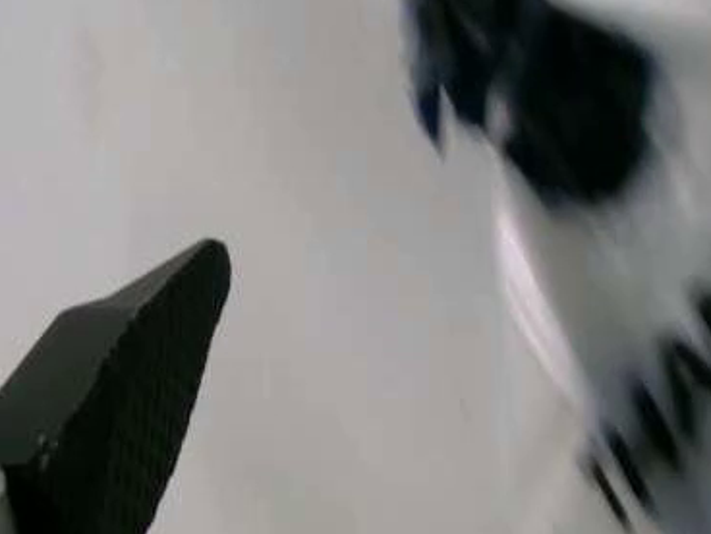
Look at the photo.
- Estimate, in the real 3D scene, the distance from the spot at pixel (323, 20) to the spot at pixel (570, 122). (Unit: metres) No need to be exact. Just the number.
= 0.13
- Find the depth of the spot at pixel (323, 20). (Unit: metres) No need to be exact. Just the number.
= 0.28
- Give me the range from the camera to the spot at pixel (568, 12). (Unit: metres) No need to be exact. Just the number.
= 0.19
